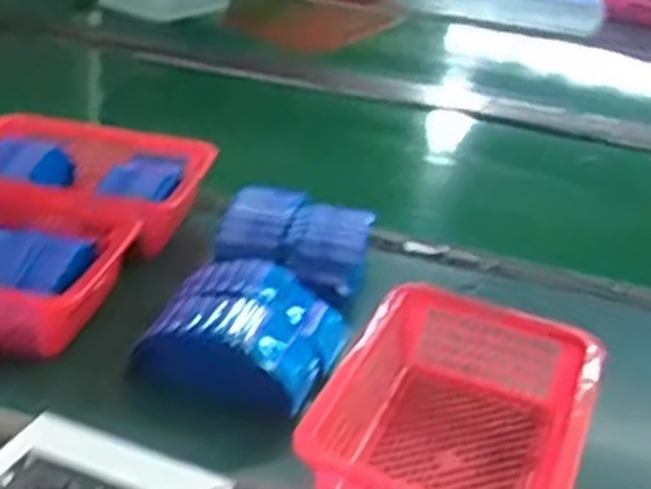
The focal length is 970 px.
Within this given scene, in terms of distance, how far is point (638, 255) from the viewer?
1.455 meters

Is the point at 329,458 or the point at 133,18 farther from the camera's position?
the point at 133,18

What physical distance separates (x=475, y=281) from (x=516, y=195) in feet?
1.682

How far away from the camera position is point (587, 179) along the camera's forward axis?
1334 mm

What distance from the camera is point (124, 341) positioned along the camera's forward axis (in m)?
0.829

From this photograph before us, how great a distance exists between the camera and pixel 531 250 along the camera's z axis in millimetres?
1505

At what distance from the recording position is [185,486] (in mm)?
567

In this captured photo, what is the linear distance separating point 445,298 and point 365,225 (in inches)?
6.37

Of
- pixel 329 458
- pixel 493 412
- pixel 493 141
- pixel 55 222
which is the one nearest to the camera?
pixel 329 458

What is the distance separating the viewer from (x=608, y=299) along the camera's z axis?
35.67 inches

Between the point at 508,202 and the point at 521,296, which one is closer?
the point at 521,296

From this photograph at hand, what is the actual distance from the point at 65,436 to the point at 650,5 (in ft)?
5.410

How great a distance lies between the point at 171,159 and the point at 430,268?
0.276 meters

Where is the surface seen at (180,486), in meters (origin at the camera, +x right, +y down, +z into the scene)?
(-0.085, 0.142, 0.568)

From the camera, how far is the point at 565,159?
1320 mm

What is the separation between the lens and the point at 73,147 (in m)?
0.972

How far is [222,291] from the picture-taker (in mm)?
743

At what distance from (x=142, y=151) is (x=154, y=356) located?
0.332 metres

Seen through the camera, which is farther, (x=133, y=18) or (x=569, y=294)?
(x=133, y=18)

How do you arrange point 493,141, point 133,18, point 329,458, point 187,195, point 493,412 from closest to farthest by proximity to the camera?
1. point 329,458
2. point 493,412
3. point 187,195
4. point 493,141
5. point 133,18

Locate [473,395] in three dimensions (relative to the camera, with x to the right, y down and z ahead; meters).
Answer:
(0.110, 0.112, 0.726)

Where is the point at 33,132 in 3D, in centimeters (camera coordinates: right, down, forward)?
(-29.1, -11.1, 95.9)

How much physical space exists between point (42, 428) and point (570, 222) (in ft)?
3.197
